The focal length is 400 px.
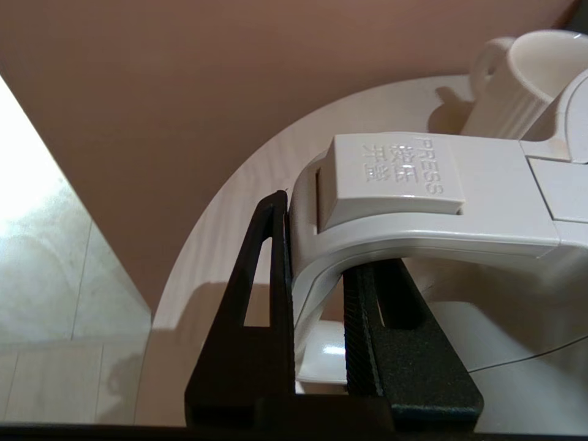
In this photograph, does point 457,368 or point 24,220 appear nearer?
point 457,368

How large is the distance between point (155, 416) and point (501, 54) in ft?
1.172

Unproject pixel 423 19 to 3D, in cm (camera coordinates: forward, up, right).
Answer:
(40.6, 20.0, 12.9)

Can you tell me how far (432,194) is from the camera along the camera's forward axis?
99 mm

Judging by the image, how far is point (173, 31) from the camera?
15.29 inches

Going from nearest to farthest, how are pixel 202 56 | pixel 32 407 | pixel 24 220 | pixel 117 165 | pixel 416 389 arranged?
pixel 416 389, pixel 202 56, pixel 117 165, pixel 32 407, pixel 24 220

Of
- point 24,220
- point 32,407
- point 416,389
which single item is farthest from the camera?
point 24,220

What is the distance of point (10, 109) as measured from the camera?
1424mm

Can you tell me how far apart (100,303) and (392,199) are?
1.139 metres

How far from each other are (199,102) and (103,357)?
2.673 ft

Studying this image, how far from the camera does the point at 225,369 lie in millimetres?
77

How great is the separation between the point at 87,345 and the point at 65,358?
0.192 ft

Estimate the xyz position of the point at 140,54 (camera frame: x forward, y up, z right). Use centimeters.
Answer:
(40.3, 16.9, -15.6)

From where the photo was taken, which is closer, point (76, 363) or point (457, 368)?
point (457, 368)

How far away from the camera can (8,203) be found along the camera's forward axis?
120.8 centimetres

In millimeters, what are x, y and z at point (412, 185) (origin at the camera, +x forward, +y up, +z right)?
(101, 9, 29)

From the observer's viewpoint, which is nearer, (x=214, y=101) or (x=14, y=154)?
(x=214, y=101)

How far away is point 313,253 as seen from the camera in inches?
4.17

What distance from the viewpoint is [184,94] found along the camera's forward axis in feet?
1.474

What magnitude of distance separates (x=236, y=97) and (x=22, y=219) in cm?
105.4

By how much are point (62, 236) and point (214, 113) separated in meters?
0.926

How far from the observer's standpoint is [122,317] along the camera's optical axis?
1.054 metres

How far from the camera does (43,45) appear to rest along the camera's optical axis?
38.5 cm
